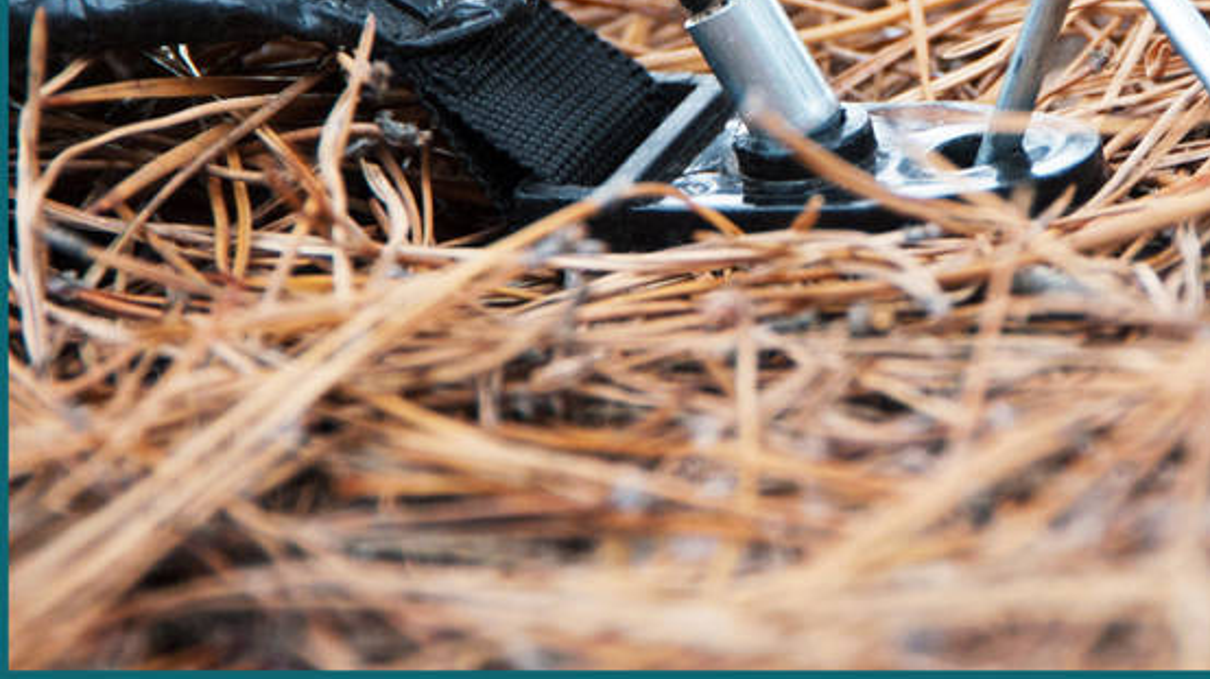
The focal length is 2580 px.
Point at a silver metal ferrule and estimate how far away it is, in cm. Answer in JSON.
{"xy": [763, 60], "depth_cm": 39.4}
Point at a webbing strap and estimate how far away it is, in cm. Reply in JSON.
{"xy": [538, 99], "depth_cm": 41.2}
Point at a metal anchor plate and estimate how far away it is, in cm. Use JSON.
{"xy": [892, 167], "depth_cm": 39.4}
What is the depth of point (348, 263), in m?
0.375
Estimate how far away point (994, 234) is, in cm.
37.2
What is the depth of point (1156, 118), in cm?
40.6
